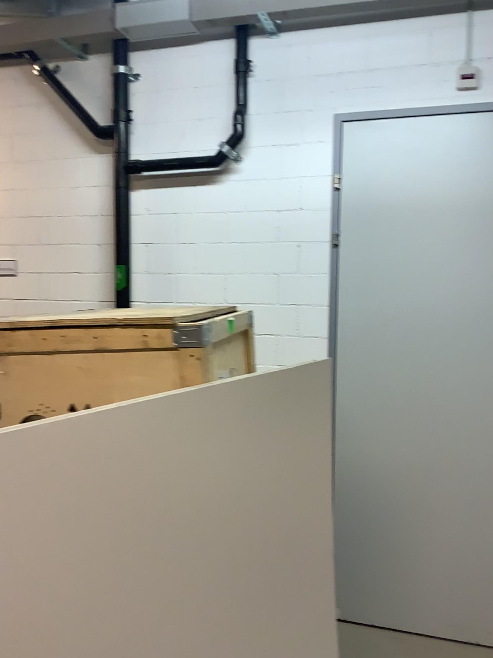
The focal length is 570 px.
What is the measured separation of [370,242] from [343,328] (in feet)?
1.33

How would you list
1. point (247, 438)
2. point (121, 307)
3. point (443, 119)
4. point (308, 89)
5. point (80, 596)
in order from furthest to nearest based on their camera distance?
point (121, 307)
point (308, 89)
point (443, 119)
point (247, 438)
point (80, 596)

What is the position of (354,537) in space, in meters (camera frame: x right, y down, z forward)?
(0.50, 0.97, 2.66)

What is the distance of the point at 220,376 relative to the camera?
4.27ft

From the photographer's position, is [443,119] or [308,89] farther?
[308,89]

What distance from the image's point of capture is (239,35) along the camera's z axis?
2665 mm

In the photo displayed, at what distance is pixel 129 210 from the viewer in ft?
9.47

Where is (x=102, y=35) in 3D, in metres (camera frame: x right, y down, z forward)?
(-0.70, -1.42, 2.75)

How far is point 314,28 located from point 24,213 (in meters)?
1.76

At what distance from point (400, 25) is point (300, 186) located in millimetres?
798

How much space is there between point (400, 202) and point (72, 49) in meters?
1.76

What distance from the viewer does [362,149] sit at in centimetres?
253

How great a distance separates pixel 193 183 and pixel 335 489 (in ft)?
5.29

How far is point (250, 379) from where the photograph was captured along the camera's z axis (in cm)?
124

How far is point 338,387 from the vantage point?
263 cm

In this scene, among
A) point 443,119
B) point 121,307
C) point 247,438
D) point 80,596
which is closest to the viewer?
point 80,596

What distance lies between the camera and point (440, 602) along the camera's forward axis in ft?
8.43

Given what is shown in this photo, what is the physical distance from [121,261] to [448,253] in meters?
1.57

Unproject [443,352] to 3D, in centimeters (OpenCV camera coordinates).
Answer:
(86, 10, 249)

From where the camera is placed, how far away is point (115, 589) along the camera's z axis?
950 millimetres

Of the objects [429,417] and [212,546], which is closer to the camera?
[212,546]

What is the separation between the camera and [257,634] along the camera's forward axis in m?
1.29

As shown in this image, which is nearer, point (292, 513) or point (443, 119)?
point (292, 513)
